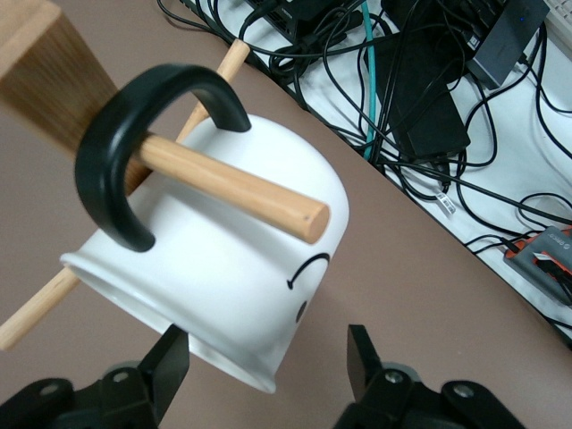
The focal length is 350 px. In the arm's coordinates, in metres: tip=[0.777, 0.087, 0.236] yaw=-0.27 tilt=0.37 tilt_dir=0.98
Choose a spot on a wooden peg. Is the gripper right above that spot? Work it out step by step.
Wooden peg: pixel (228, 185)
Where the gripper would land: (267, 349)
Error right in the image ≈ -0.014 m
Error up in the image ≈ 0.045 m
Image right, in the arm's axes = (cos(yaw), sin(yaw)) = (cos(-0.27), sin(-0.27)) = (0.964, -0.267)
Image up, in the arm's axes = (-sin(yaw), cos(yaw)) = (0.267, 0.964)
Move = error right × image right + error up × image up = -0.014 × (0.964, -0.267) + 0.045 × (0.267, 0.964) = (-0.001, 0.047) m
Goal = tip + move = (0.777, 0.087) + (-0.001, 0.047) = (0.776, 0.134) m
Distance to move = √((-0.001)² + 0.047²) = 0.047 m
Lined up (within 0.02 m)? 0.047 ≥ 0.02, so no
